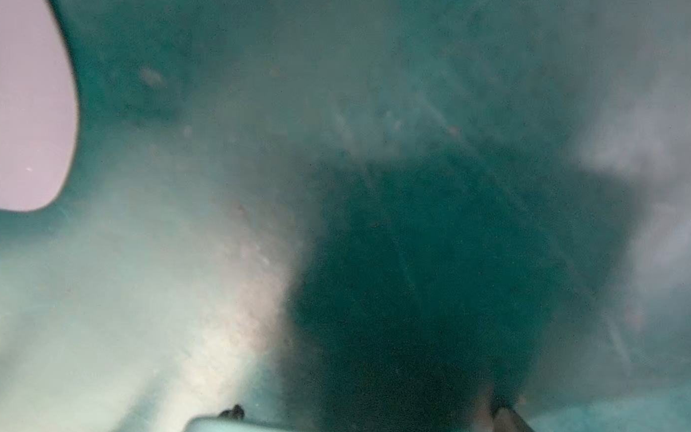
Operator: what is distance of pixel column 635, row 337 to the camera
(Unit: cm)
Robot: 6.7 cm
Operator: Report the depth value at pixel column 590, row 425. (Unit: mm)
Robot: 84 mm
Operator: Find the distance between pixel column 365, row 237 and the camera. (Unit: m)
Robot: 0.072 m
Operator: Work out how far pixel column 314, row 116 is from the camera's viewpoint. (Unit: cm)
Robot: 6.3 cm
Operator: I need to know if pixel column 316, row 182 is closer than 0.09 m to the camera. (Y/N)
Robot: Y
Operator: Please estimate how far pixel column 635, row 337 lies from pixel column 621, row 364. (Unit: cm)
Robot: 0.8 cm
